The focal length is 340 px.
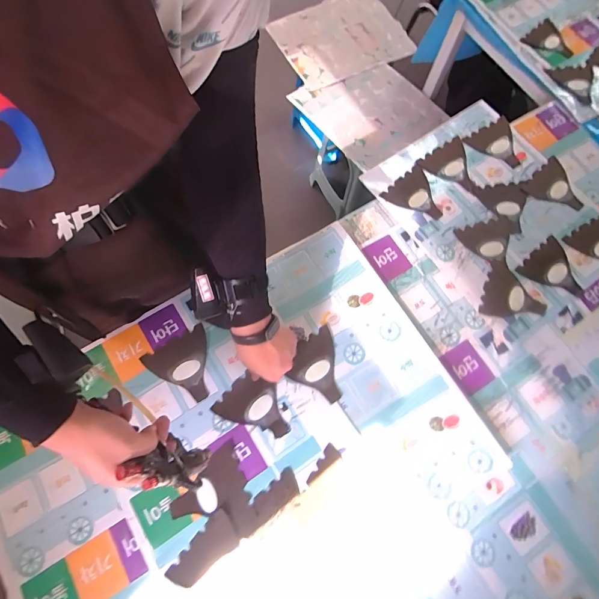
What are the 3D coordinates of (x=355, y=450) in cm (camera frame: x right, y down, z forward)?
(9.5, 25.3, 56.7)

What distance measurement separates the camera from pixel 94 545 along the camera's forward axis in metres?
0.52

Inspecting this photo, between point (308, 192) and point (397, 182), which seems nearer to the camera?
point (397, 182)

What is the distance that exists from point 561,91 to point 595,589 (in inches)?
41.56

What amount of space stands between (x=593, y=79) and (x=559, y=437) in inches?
37.90

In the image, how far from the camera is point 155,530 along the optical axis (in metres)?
0.53

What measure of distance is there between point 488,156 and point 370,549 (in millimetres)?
851

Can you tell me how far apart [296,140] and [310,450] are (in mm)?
1540

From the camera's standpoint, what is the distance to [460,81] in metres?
1.61

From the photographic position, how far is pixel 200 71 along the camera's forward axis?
28.1cm

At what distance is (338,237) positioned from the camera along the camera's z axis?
0.68 m

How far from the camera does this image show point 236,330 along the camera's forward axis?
1.585ft

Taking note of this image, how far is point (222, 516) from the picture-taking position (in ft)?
1.75

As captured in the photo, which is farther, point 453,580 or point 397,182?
point 397,182

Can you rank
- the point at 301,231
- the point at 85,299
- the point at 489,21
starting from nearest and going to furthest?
the point at 85,299
the point at 489,21
the point at 301,231

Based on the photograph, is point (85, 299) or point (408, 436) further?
point (408, 436)

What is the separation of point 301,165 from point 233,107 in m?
1.41

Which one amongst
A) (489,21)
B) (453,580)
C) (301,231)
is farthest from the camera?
(301,231)

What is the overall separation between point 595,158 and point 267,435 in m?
1.01

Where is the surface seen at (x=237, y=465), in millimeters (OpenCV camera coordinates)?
(-103, 275, 559)

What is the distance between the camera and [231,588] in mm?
509

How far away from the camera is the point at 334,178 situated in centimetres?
167.2

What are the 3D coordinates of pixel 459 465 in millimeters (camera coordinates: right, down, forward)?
(263, 274, 556)
